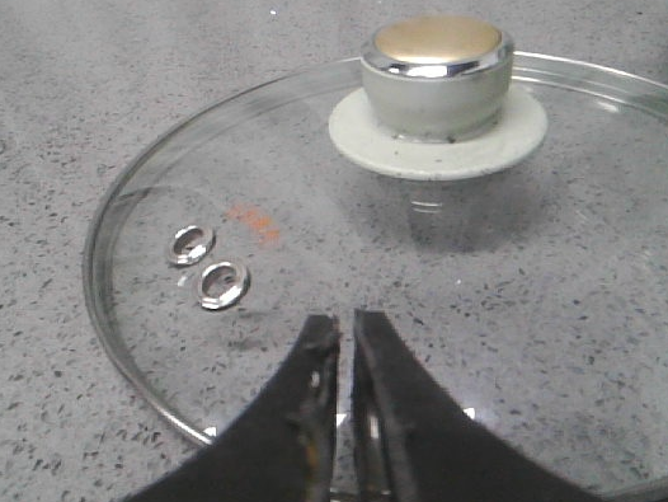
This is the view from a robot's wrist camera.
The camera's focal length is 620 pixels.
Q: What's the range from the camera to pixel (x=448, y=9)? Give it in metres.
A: 0.398 metres.
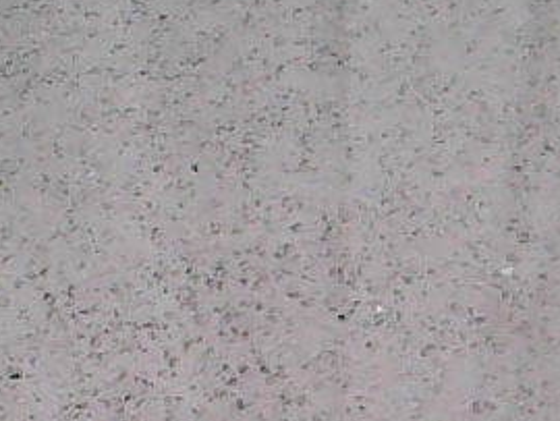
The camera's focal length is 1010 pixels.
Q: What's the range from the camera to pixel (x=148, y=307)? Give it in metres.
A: 0.266 metres.
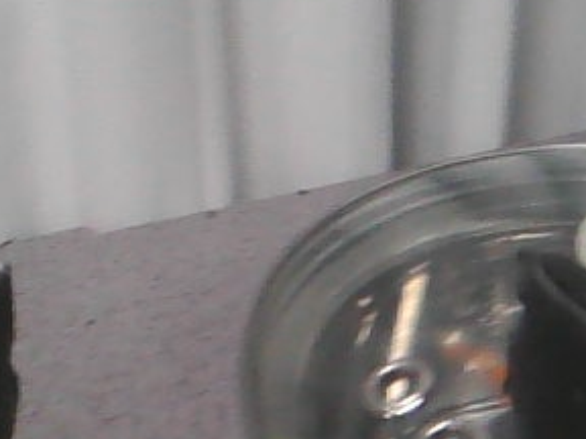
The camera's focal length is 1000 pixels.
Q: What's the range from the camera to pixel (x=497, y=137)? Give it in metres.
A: 0.720 metres.
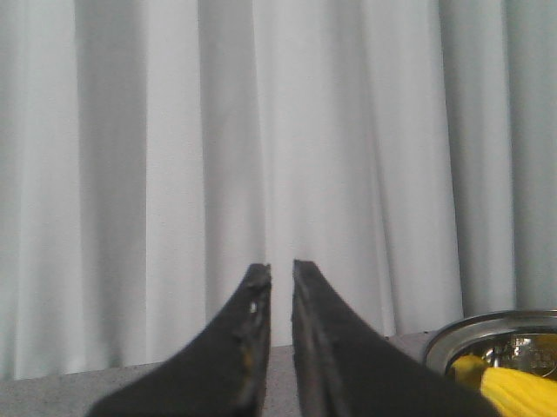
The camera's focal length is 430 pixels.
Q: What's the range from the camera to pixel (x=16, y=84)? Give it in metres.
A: 0.611 metres.
